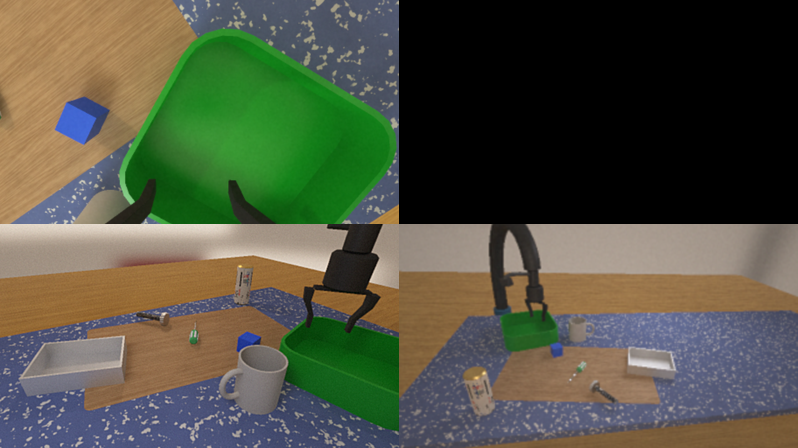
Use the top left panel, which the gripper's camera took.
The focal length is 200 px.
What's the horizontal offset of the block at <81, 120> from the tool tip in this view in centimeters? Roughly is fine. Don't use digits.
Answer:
left thirteen centimetres
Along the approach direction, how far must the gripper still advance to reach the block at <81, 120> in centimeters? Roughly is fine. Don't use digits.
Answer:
six centimetres
